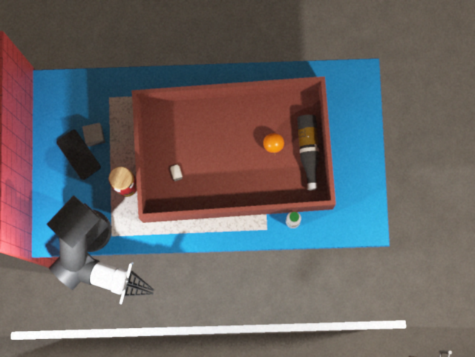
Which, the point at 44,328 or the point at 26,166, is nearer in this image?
the point at 26,166

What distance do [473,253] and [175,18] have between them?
157.2cm

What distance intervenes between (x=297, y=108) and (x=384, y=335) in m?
1.212

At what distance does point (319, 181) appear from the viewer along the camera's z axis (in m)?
3.047

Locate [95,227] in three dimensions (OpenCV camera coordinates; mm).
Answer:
(-425, 145, 2882)

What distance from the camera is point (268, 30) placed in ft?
13.355

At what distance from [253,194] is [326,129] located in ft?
1.027

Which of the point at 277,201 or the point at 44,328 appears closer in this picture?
the point at 277,201

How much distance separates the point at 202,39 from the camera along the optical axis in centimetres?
407.1

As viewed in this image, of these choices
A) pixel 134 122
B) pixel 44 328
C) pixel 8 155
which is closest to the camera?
pixel 8 155

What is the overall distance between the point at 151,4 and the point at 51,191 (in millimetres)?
1315

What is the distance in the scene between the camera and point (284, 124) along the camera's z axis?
3.079m

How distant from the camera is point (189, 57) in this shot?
4.059 metres

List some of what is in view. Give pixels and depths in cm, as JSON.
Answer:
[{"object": "bottle", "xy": [309, 147], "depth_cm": 300.4}, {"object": "block", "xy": [93, 134], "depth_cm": 303.4}]

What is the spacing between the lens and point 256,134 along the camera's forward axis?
3.076m

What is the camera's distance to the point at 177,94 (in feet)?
9.932

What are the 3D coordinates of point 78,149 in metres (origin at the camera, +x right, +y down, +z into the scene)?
(-0.508, -0.091, 3.076)

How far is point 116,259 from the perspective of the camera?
3.928 meters
